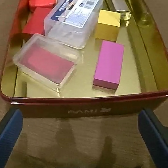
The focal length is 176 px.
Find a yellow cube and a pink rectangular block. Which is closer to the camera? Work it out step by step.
Yellow cube: pixel (108, 25), depth ≈ 22.4 cm
Pink rectangular block: pixel (108, 65), depth ≈ 20.0 cm
Compare the depths: 20.0 < 22.4
Closer to the camera: pink rectangular block
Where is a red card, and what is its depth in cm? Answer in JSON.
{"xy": [46, 62], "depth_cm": 19.3}
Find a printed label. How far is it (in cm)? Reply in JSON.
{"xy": [73, 15], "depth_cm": 22.1}
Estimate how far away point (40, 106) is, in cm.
14.9
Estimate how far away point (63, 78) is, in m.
0.186
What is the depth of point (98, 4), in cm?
23.8
